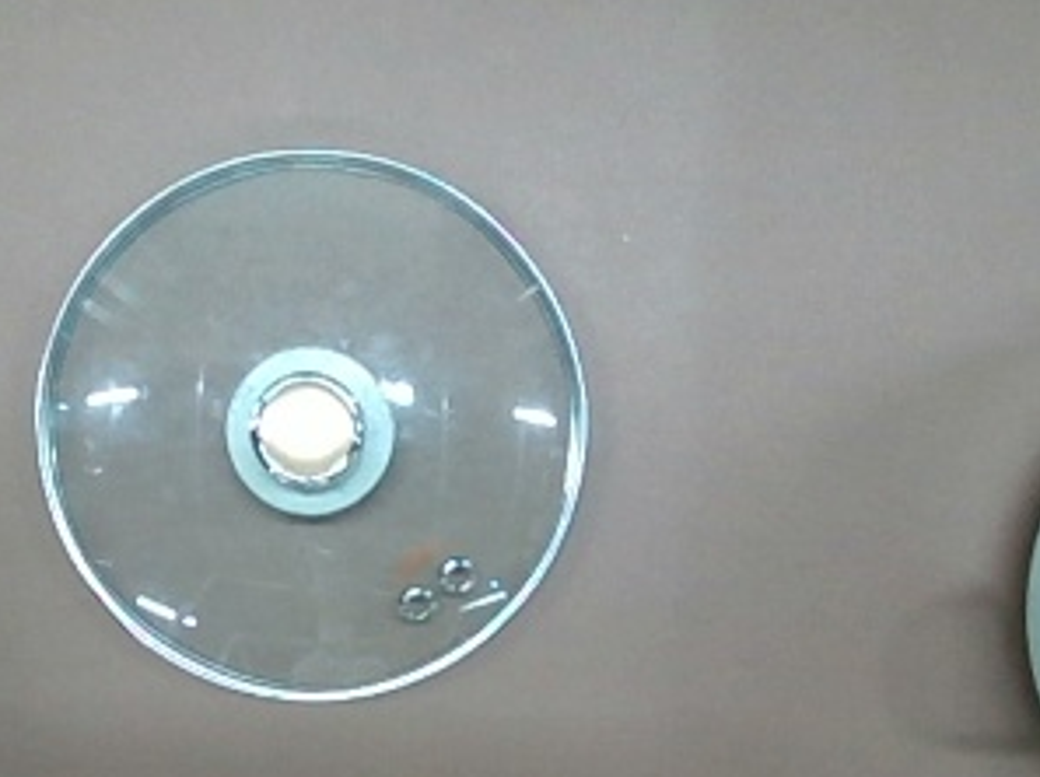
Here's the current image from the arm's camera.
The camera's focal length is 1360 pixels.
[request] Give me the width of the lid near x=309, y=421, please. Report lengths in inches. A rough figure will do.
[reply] The lid near x=309, y=421: about 9 inches.
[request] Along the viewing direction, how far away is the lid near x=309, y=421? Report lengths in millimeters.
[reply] Looks like 555 millimeters.
